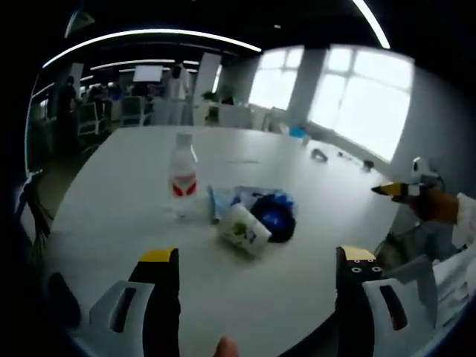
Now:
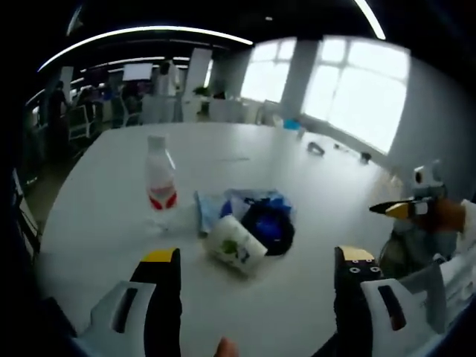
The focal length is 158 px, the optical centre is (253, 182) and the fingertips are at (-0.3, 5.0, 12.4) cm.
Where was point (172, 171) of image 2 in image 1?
[194, 164]
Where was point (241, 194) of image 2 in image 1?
[249, 190]
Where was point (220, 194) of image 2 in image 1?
[230, 189]
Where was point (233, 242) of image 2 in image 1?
[243, 225]
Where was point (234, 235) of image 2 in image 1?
[244, 219]
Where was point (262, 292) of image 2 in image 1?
[265, 272]
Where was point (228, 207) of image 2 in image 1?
[238, 199]
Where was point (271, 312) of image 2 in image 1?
[273, 290]
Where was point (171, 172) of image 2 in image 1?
[193, 165]
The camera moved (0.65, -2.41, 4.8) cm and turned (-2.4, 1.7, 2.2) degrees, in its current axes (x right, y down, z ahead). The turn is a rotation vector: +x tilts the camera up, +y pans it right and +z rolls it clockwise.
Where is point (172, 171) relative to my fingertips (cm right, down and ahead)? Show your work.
Same point in image 1: (194, 164)
Lens distortion: too large to triangulate
Depth ≈ 21.0 cm
Right of the camera ≈ -11.9 cm
Down from the camera ≈ -1.7 cm
Offset = (right, down, depth) - fingertips = (-11.9, -1.7, 21.0) - (-0.3, 5.0, 12.4) = (-11.6, -6.7, 8.6) cm
Would the fingertips close on that exact spot? no
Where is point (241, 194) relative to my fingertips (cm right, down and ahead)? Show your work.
Same point in image 1: (249, 190)
Lens distortion: small
Without the rotation = (249, 190) rotated by (2.4, -1.7, -2.2) degrees = (244, 184)
Disparity in y = 184 - 194 = -10 px
Pixels from centre = 184 - 182 = 2 px
Depth = (focal length × move down - pixels from centre × move ahead) / disparity = (158 × (-2.41) - 2 × 4.8) / (-10) = (-380.78 - 9.6) / (-10) = -390.38 / (-10) = 39.0 cm
Right of the camera = (x - centre x) × depth / focal length = (241 - 253) × 39.0 / 158 = -3.0 cm
Down from the camera = (y - centre y) × depth / focal length = (194 - 182) × 39.0 / 158 = 3.0 cm
Offset = (right, down, depth) - fingertips = (-3.0, 3.0, 39.0) - (-0.3, 5.0, 12.4) = (-2.7, -2.0, 26.6) cm
Would the fingertips close on that exact spot? no
